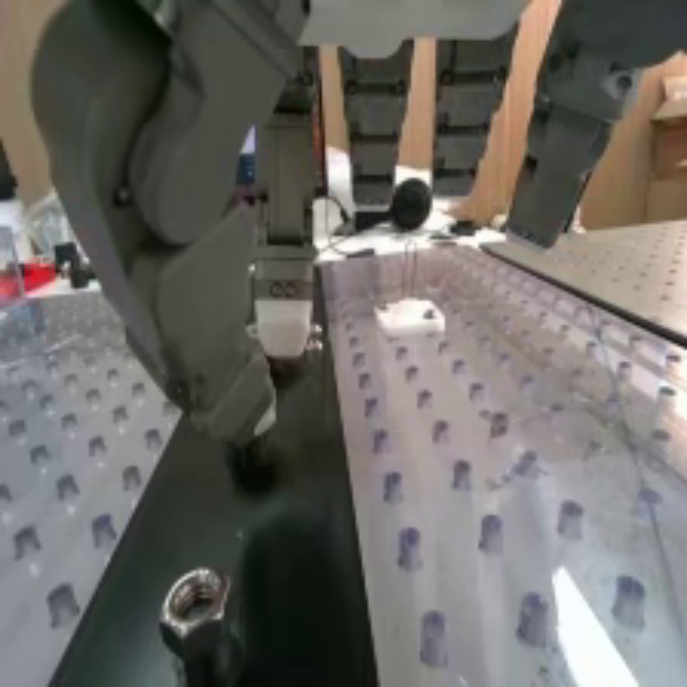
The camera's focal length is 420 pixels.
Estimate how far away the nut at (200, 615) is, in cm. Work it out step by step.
Real size ~ 1.2 cm
Edge pixels: (164, 611), (225, 618)
Apparent size = sqrt((225 - 164)**2 + (618 - 611)**2) = 61 px
Distance = focal length * real size / apparent size = 420 * 1.2 / 61 = 8.3 cm
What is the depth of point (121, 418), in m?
0.20
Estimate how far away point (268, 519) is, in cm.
12.3
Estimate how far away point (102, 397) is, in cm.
22.5
